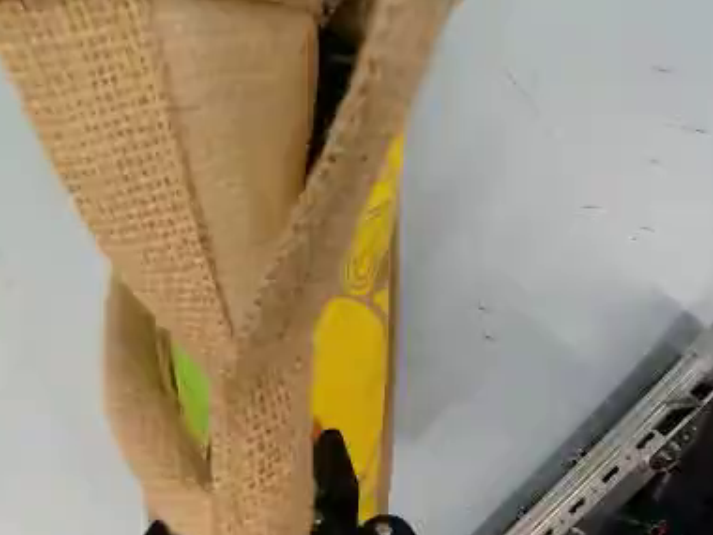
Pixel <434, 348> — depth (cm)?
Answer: 54.0 cm
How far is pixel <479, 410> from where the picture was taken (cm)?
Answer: 56.2 cm
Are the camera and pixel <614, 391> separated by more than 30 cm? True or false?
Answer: true
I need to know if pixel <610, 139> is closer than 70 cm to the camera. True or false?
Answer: true
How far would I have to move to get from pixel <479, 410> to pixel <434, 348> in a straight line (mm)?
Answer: 102 mm
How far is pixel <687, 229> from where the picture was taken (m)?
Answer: 0.559 m
